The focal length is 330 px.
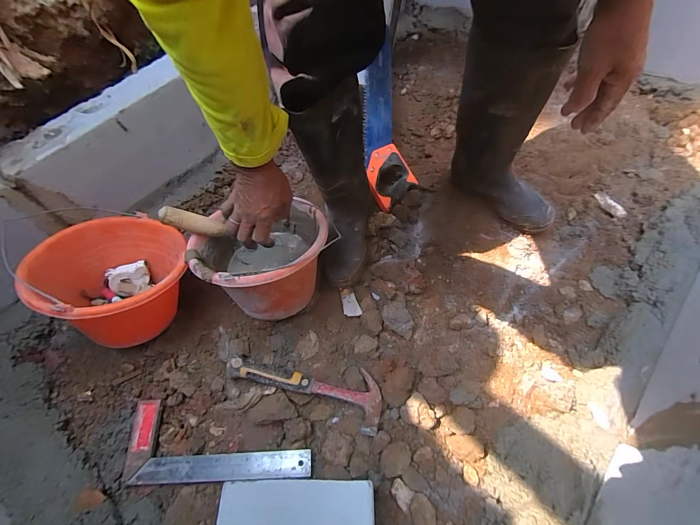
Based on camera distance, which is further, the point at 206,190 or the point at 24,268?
the point at 206,190

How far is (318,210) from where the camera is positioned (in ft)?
2.05

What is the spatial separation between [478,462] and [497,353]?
18.1 cm

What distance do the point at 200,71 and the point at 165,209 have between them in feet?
1.04

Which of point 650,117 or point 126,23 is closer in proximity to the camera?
point 126,23

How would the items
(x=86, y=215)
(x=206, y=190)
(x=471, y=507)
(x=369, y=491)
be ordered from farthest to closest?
1. (x=206, y=190)
2. (x=86, y=215)
3. (x=471, y=507)
4. (x=369, y=491)

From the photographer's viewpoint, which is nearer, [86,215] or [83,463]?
[83,463]

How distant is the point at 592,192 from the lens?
758 mm

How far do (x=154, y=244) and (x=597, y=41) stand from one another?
77.7 centimetres

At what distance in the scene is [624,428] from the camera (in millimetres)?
473

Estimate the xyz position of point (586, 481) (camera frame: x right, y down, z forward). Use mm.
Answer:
(315, 291, 438)

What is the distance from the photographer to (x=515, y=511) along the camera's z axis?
45.4cm

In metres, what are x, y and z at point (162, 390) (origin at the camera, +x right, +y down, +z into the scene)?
(-0.351, 0.239, 0.615)

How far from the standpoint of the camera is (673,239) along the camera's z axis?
2.084ft

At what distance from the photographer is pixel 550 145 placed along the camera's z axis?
2.641 ft

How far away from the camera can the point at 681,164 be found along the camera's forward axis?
2.459 ft

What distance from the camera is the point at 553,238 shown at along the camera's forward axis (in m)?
0.72

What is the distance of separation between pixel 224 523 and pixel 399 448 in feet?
0.87

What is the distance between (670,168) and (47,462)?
135.0 cm

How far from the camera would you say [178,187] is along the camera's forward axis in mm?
800

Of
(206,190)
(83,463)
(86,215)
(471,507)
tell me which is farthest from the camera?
(206,190)

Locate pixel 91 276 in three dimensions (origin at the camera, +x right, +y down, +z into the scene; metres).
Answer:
(-0.507, 0.028, 0.644)

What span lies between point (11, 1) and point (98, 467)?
0.83 meters
